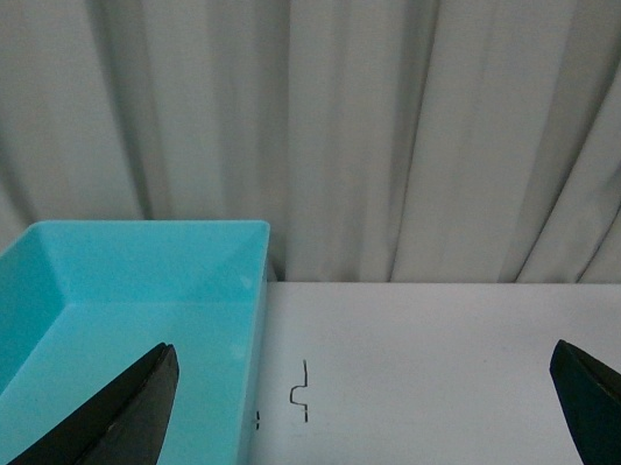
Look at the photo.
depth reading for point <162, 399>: 9.1 cm.
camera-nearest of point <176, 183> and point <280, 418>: Point <280, 418>.
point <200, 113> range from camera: 43.3 cm.
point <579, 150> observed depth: 48.0 cm.
